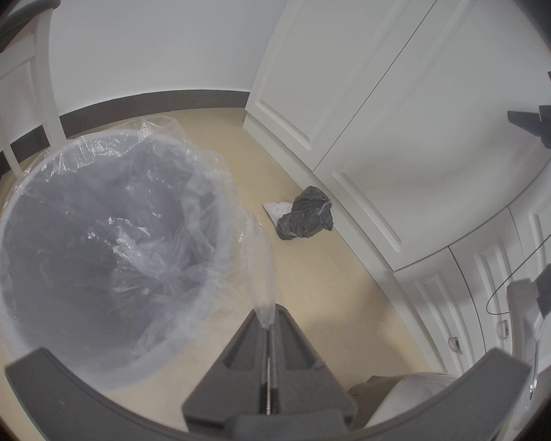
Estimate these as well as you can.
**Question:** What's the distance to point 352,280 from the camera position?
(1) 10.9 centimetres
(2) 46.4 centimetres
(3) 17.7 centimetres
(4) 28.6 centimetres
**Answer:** 2

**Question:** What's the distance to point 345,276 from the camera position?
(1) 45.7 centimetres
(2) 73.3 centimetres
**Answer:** 1

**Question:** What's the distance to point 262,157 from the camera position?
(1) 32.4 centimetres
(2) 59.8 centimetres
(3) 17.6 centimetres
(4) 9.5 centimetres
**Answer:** 2

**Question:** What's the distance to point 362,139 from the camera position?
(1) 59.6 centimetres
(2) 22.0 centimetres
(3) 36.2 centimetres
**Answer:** 3

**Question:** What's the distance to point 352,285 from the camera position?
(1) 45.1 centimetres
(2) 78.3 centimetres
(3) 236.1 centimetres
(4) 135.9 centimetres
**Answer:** 1

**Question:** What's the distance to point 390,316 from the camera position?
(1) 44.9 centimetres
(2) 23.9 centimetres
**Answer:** 1

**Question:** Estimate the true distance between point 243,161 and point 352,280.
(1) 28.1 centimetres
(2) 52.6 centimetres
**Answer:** 2

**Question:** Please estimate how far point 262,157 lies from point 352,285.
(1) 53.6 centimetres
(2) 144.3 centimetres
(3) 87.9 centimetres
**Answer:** 1

